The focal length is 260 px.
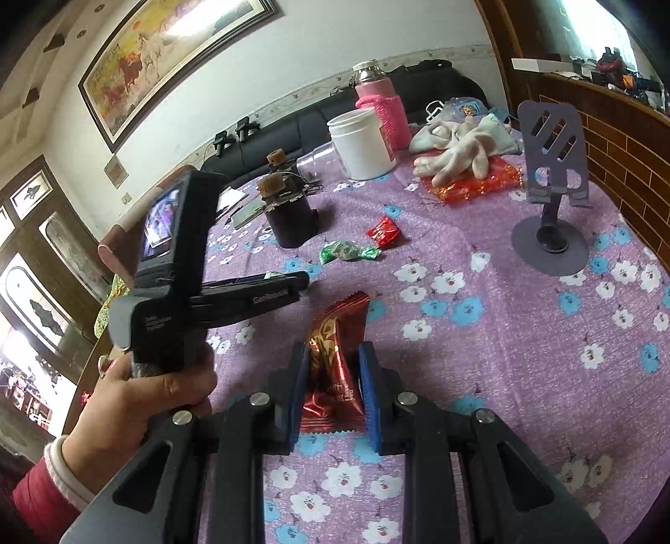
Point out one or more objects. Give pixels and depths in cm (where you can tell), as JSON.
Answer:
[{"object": "green candy", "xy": [347, 250], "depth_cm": 25.9}, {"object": "grey phone stand", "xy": [550, 176]}, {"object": "dark red foil snack packet", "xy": [335, 359], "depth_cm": 11.4}]

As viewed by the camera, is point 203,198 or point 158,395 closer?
point 158,395

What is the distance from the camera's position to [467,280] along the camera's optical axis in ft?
0.611

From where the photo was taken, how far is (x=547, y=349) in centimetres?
12.2

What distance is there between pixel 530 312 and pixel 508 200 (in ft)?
0.471

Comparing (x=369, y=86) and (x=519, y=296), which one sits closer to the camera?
(x=519, y=296)

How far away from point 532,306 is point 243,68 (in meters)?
1.884

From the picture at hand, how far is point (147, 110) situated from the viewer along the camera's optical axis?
4.264ft

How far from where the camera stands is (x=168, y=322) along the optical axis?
4.52 inches

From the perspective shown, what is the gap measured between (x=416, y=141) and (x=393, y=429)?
421 millimetres

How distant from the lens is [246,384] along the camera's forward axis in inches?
8.10

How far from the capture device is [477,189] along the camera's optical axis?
241 mm

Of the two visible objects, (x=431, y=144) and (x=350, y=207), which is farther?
(x=431, y=144)

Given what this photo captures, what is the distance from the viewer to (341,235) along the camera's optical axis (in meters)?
0.298

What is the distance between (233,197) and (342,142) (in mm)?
410

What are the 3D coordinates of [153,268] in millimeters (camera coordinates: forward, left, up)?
(132, 112, 8)

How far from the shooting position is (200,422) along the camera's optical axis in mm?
69

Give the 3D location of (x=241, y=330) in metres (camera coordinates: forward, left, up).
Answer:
(0.260, 0.098, -0.052)
